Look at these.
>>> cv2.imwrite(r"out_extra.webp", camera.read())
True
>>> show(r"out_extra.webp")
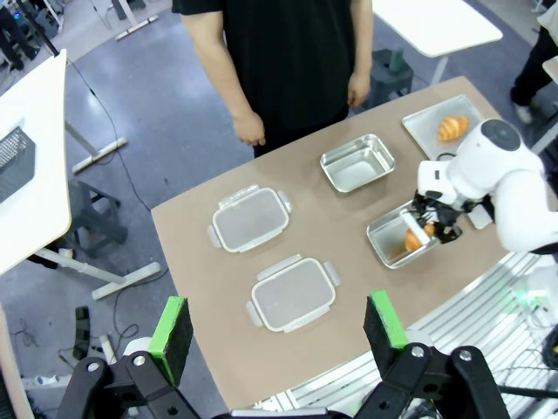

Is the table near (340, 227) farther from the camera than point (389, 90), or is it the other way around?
Point (389, 90).
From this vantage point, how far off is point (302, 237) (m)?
0.81 m.
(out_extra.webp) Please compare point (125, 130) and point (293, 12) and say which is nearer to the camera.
Point (293, 12).
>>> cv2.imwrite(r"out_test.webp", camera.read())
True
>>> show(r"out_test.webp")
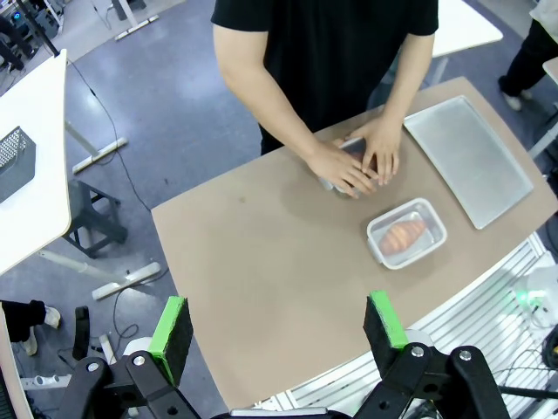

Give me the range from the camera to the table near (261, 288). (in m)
0.77 m.
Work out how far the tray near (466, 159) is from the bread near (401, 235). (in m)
0.37 m.
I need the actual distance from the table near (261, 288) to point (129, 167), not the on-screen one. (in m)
1.67 m.
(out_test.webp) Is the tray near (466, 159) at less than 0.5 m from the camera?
Nope.
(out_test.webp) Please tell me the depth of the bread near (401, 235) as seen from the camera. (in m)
0.75 m.
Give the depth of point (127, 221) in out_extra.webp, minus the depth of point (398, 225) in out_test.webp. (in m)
1.10 m.
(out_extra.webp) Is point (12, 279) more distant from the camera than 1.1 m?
Yep.
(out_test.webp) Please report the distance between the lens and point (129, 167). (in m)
2.01 m.
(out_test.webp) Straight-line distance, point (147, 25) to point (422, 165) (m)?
3.13 m.
